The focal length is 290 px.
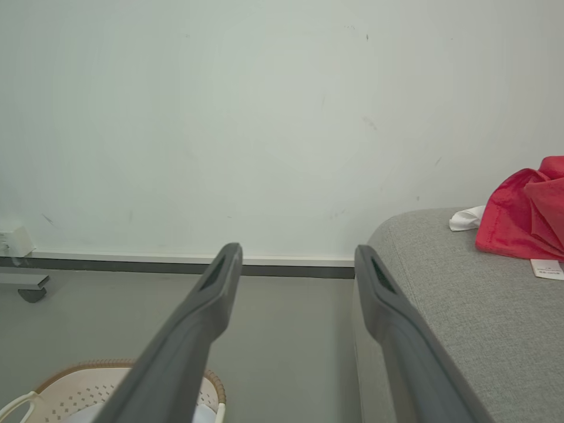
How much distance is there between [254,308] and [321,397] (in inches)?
11.37

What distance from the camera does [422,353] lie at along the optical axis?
0.061m

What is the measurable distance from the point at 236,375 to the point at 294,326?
17.5 cm

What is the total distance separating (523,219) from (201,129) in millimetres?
636

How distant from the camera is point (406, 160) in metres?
0.653

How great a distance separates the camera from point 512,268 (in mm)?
283

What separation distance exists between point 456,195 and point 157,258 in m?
0.846

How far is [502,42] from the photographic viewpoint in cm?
52.5

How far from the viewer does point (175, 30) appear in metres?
0.612

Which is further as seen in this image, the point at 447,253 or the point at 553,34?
the point at 553,34

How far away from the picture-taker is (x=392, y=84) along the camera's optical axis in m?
0.590

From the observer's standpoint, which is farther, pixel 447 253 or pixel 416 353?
pixel 447 253

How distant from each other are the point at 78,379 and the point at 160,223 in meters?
0.445

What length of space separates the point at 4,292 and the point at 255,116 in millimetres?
923

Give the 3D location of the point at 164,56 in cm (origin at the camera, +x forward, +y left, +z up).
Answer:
(63.6, 24.6, 32.6)

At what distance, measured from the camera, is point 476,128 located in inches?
23.57

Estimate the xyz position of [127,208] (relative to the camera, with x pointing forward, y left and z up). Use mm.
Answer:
(820, 429, 6)

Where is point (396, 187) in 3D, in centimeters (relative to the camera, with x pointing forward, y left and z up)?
(68.4, -27.7, 5.8)

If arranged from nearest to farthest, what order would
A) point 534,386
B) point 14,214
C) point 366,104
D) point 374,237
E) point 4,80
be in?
point 534,386 → point 374,237 → point 366,104 → point 4,80 → point 14,214

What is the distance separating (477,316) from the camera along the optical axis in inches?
9.70

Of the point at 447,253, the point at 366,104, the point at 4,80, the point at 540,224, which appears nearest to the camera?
the point at 540,224

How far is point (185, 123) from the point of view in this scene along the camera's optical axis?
0.693m
